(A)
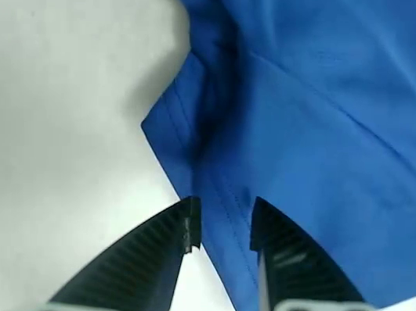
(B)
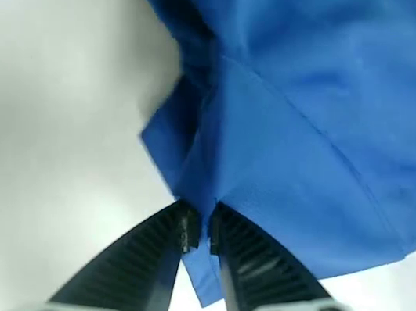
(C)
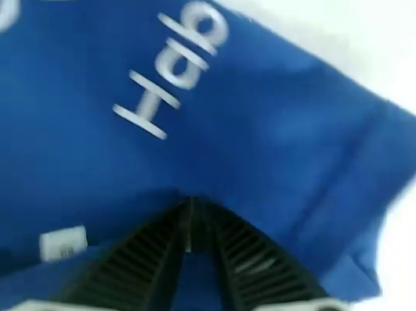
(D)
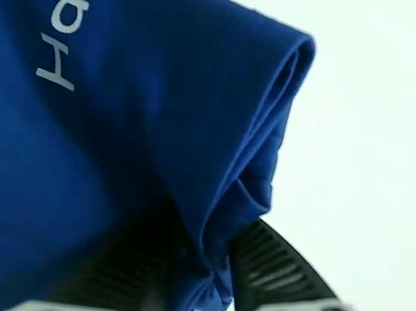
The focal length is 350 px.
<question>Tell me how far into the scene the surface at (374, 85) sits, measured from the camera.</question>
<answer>~295 mm</answer>
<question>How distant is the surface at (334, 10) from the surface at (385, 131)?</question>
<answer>~109 mm</answer>
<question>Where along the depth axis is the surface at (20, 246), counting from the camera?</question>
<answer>~128 mm</answer>
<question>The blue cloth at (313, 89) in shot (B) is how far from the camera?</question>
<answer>~162 mm</answer>
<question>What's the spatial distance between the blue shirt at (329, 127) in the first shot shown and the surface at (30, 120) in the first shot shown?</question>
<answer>~120 mm</answer>
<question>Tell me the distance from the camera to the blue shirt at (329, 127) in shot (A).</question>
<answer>~143 mm</answer>
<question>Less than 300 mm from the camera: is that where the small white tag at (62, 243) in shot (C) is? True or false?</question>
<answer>True</answer>
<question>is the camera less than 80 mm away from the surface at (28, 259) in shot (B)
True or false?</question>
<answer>False</answer>
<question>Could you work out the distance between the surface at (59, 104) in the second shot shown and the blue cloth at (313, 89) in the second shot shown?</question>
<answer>~117 mm</answer>
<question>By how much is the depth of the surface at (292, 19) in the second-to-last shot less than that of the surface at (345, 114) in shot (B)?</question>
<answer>36 mm</answer>
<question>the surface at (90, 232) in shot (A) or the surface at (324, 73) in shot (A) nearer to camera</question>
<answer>The surface at (324, 73) in shot (A)</answer>
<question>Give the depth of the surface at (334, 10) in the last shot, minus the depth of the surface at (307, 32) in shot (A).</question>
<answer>150 mm</answer>
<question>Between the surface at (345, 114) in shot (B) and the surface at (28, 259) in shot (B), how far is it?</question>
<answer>~174 mm</answer>
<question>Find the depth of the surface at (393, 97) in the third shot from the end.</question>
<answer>~165 mm</answer>
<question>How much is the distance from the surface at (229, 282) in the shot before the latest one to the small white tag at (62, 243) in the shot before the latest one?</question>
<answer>~80 mm</answer>
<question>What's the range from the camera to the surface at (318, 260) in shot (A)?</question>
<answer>~95 mm</answer>
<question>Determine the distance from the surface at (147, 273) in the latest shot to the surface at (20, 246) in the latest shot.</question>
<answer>~62 mm</answer>
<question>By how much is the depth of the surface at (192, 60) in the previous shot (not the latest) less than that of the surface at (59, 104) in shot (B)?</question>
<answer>32 mm</answer>
